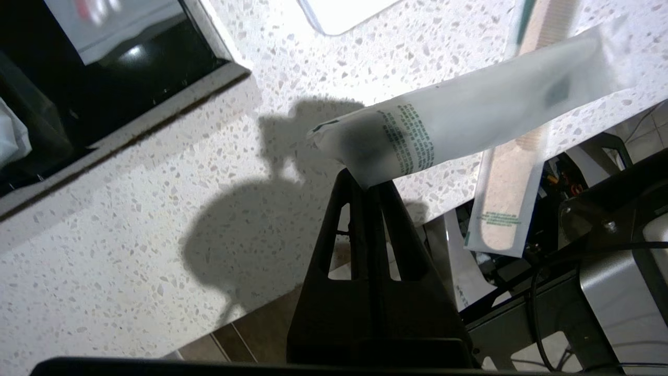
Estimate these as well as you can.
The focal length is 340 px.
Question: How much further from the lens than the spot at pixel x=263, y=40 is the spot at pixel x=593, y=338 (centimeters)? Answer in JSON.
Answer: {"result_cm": 10.4}

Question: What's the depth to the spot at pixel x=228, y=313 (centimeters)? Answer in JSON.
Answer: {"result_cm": 23.4}

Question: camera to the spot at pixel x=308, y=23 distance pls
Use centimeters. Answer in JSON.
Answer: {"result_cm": 19.9}

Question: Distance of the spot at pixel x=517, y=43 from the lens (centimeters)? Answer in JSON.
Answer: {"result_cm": 20.0}

